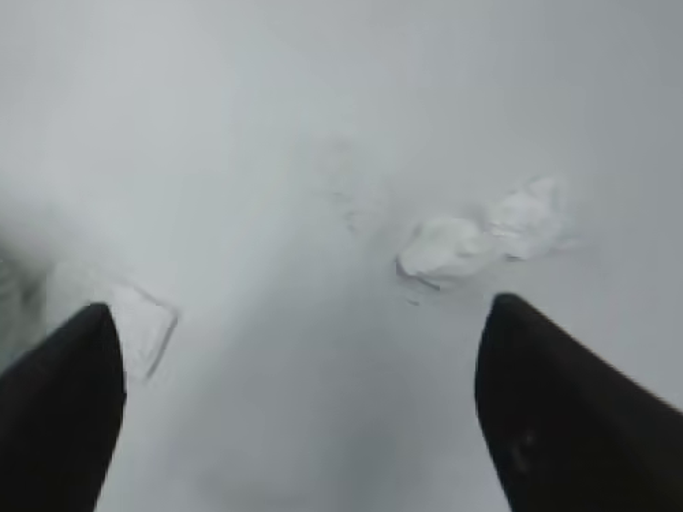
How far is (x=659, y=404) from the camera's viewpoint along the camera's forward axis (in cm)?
9.0

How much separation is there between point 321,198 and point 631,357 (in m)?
0.20

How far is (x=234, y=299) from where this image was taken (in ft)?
1.16

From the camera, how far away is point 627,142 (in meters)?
0.37

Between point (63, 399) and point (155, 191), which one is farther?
point (155, 191)

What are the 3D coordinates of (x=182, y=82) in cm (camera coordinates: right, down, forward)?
(-8.0, -8.8, 33.1)

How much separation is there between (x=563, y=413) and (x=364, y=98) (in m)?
0.27

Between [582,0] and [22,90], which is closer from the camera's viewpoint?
[22,90]

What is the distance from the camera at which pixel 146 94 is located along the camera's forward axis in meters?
0.33

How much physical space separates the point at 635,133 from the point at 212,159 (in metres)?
0.23

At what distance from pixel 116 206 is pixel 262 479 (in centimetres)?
16.5

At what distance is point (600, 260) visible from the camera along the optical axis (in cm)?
37.6

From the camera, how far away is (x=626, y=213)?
14.73 inches

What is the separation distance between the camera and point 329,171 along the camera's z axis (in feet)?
1.14

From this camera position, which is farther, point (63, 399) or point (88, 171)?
point (88, 171)

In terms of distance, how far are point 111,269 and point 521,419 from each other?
276 mm

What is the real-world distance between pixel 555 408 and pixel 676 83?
0.33 meters

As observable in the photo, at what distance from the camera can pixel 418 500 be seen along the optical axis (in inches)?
15.11

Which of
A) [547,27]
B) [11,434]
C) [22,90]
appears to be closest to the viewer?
[11,434]

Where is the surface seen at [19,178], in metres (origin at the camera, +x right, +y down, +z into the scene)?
(-0.160, -0.039, 0.328)

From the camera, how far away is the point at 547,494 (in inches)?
3.97

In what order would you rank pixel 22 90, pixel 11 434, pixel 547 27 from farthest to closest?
pixel 547 27, pixel 22 90, pixel 11 434

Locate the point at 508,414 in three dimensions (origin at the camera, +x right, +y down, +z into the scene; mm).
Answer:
(27, 26, 112)
